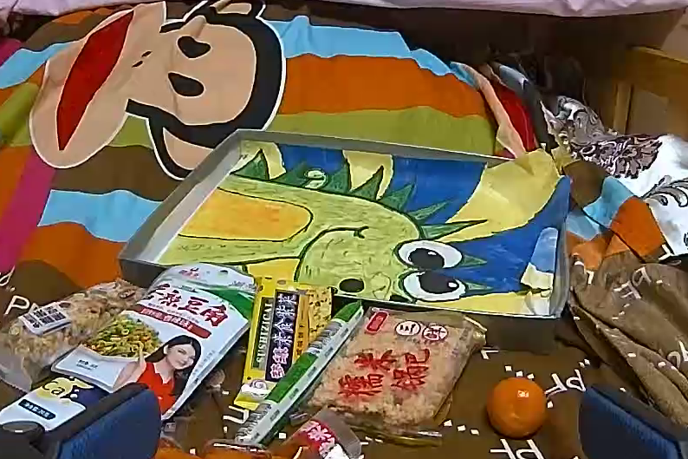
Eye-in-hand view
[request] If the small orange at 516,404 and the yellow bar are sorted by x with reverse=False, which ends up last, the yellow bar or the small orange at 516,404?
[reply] The small orange
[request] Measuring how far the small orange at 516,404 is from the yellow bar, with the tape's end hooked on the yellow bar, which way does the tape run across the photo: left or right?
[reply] Right
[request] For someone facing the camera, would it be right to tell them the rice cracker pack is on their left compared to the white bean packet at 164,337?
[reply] Yes
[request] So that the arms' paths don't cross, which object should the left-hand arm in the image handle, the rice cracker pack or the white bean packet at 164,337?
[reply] The white bean packet
